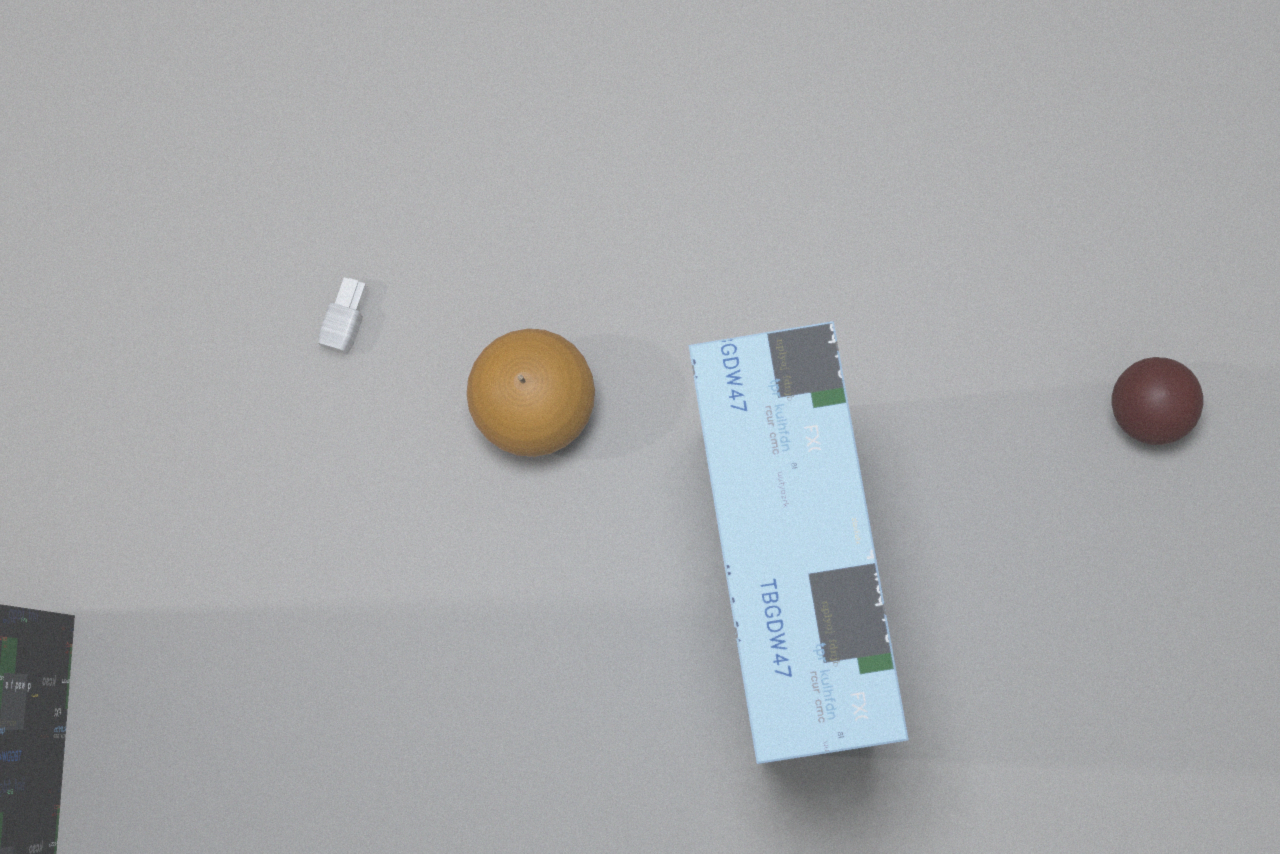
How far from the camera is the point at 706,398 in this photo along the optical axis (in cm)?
67.0

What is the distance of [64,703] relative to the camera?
2.821 feet

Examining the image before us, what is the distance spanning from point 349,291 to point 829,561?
336 millimetres

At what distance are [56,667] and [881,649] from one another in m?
0.43

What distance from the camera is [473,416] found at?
2.747 feet

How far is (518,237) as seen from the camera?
0.89 meters

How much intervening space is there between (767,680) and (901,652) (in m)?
0.21

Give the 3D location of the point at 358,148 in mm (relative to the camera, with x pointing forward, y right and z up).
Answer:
(904, -148, 147)

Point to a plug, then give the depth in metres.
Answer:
(343,317), 0.875 metres

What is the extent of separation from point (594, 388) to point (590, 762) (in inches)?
7.23

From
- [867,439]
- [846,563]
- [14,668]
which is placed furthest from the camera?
[867,439]

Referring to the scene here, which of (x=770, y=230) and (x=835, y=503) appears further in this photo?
(x=770, y=230)

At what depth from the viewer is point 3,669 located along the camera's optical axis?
2.591 feet

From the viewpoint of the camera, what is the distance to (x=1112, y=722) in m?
0.83

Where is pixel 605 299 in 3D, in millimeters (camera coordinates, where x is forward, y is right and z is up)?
(882, -18, 65)

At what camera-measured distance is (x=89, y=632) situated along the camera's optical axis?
871mm

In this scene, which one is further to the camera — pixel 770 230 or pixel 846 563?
pixel 770 230

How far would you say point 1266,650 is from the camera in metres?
0.83
